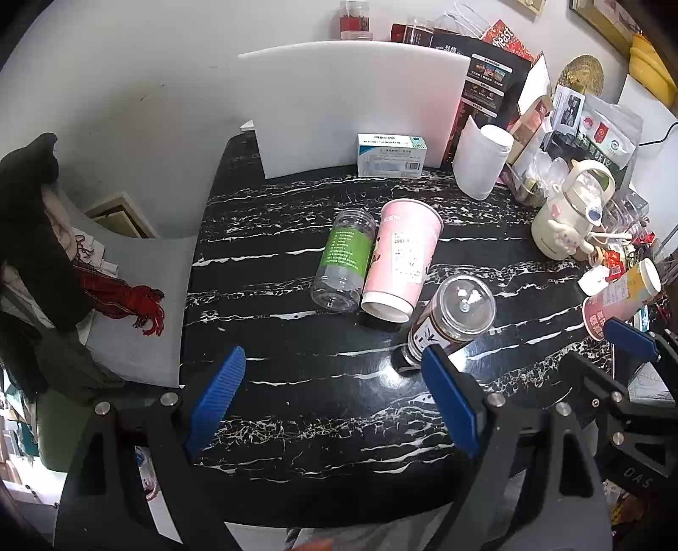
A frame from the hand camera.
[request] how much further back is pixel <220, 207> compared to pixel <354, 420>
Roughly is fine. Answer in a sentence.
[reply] It's 18 cm farther away.
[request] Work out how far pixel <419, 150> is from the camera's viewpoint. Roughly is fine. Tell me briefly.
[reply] Looks like 40 cm.
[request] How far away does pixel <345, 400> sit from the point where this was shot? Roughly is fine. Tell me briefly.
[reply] 28 cm from the camera.
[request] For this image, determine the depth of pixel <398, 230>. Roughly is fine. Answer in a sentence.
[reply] It's 30 cm away.
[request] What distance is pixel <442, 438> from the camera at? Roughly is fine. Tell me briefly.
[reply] 24 cm or so.
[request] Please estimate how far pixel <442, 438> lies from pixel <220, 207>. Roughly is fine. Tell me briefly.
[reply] About 50 cm.
